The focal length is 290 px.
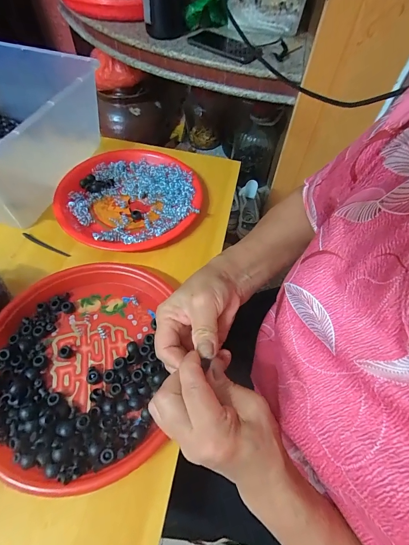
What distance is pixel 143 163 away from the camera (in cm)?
53.6

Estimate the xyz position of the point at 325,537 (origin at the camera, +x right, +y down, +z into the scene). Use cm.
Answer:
(8.8, 19.0, 22.4)

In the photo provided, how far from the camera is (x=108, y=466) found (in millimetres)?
286

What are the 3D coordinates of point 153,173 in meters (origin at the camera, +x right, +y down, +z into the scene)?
(-0.092, -0.182, 0.523)

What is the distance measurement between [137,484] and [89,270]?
0.247 m

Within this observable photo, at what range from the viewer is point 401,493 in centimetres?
16.2

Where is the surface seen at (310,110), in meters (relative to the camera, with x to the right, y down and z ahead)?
(0.235, -0.360, 0.627)

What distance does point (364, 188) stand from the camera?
0.758 ft

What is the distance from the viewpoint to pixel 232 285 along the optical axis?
0.304 meters

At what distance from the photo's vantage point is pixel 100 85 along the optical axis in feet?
3.260

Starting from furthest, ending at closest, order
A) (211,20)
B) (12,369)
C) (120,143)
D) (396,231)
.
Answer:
(211,20) → (120,143) → (12,369) → (396,231)

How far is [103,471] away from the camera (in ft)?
0.930

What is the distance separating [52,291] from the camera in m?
0.384

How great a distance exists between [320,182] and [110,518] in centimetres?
40.0

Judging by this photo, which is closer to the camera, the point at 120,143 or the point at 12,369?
the point at 12,369

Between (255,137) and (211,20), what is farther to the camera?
(255,137)

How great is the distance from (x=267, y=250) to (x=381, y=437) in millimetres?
208

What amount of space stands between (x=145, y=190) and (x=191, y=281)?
27.4 centimetres

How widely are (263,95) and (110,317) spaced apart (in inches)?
23.37

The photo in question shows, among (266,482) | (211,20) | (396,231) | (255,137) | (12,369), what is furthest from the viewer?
(255,137)

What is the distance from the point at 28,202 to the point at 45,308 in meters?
0.197

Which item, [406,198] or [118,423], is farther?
[118,423]

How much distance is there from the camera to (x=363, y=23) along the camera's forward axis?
19.05 inches
